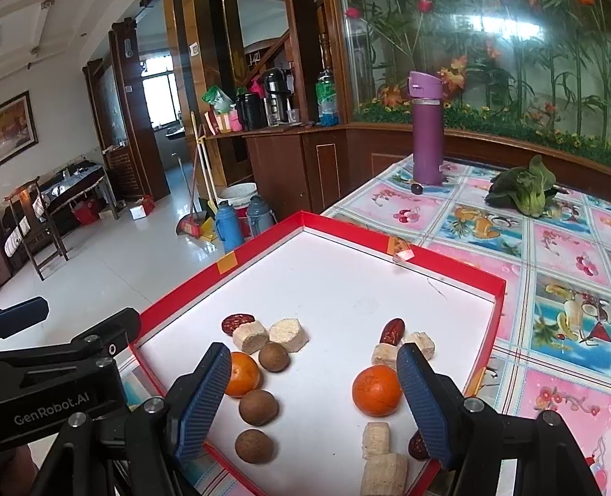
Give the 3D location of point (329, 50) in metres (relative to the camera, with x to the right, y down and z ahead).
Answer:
(0.122, -1.109, 1.344)

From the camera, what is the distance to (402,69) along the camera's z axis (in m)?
1.18

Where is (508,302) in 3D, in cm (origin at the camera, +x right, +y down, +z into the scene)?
(20.9, 5.2, 24.1)

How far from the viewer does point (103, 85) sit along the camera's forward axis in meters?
3.08

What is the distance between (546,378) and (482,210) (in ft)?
1.05

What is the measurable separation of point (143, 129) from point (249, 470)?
3.78m

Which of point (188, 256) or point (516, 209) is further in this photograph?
point (188, 256)

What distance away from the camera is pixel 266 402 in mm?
169

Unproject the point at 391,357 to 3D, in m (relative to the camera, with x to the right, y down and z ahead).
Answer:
(0.059, 0.074, 0.183)

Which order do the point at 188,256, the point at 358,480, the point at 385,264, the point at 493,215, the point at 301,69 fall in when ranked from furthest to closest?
the point at 188,256
the point at 301,69
the point at 493,215
the point at 385,264
the point at 358,480

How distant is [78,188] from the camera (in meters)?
2.59

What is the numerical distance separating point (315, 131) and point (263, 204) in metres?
0.52

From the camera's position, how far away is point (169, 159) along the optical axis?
379.2 centimetres

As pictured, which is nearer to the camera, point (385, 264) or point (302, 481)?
point (302, 481)

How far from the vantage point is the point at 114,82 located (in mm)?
2816

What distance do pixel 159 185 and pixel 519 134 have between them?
3.67 metres

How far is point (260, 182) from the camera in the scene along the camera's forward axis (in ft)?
5.89

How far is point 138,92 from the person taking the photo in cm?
273.9

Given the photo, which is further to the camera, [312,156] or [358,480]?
[312,156]

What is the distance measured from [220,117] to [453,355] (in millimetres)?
1969

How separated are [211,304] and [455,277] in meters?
0.25

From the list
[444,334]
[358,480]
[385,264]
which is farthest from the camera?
[385,264]

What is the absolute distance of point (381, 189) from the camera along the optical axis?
506 millimetres
